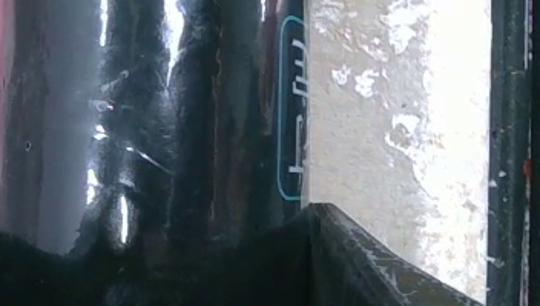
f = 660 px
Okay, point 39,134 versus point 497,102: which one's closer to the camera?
point 39,134
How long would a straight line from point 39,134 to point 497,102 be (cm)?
15.4 cm
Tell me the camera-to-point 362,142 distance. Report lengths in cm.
21.0 cm
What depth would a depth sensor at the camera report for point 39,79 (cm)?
10.7 cm
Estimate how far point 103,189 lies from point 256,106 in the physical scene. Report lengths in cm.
2.9 cm
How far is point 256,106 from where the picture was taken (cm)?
11.2 cm
